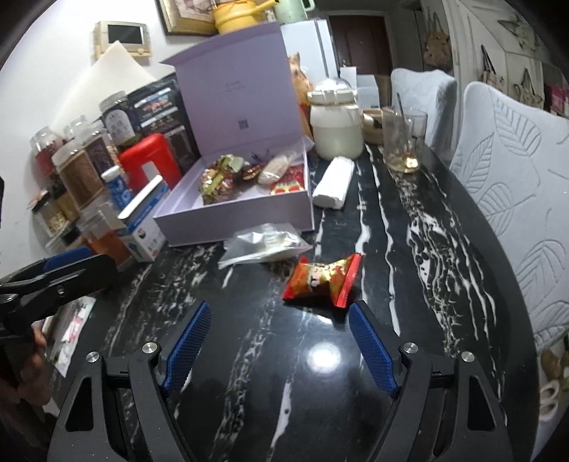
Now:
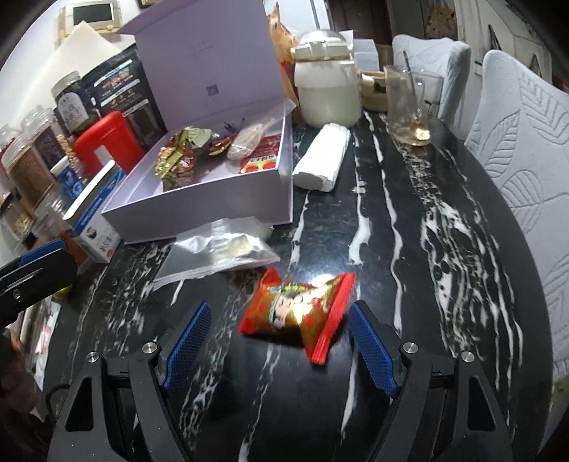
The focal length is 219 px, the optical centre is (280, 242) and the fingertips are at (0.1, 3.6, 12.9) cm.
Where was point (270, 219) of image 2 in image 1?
[298, 227]
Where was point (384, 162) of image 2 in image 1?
[381, 187]
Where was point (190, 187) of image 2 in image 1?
[232, 203]
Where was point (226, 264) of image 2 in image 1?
[275, 251]
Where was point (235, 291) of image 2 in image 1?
[275, 275]
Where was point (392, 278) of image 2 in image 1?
[386, 263]
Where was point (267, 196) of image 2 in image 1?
[295, 211]
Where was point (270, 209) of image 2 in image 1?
[298, 220]
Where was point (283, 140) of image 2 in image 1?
[306, 169]
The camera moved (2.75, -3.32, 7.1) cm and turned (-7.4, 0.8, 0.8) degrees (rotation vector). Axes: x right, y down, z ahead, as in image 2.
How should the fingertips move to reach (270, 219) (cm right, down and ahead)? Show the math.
Same point in image 1: (298, 227)
Lens distortion: small
Corrected for the turn = (298, 227) rotated by (7.4, -0.8, -0.8) degrees = (295, 198)
Parallax in x = 295 - 270 = 25 px
Pixels from centre = 295 - 280 = 15 px
Depth = (focal length × move right - pixels from centre × move ahead) / parallax = (219 × 2.75 - 15 × 7.1) / 25 = (602.25 - 106.5) / 25 = 495.75 / 25 = 19.8 cm
Right of the camera = (x - centre x) × depth / focal length = (270 - 280) × 19.8 / 219 = -0.9 cm
Down from the camera = (y - centre y) × depth / focal length = (219 - 242) × 19.8 / 219 = -2.1 cm
From the fingertips = (right, down, depth) - fingertips = (-0.9, -2.1, 19.8) - (0.1, 3.6, 12.9) = (-1.0, -5.7, 6.9) cm
Between the fingers? no
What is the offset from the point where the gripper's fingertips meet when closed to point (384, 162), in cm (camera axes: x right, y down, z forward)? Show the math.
Same point in image 1: (381, 187)
Lens distortion: too large to triangulate
Depth by eye ≈ 23.2 cm
Right of the camera ≈ 12.7 cm
Down from the camera ≈ -9.7 cm
From the fingertips = (right, down, depth) - fingertips = (12.7, -9.7, 23.2) - (0.1, 3.6, 12.9) = (12.6, -13.3, 10.3) cm
Between the fingers? no
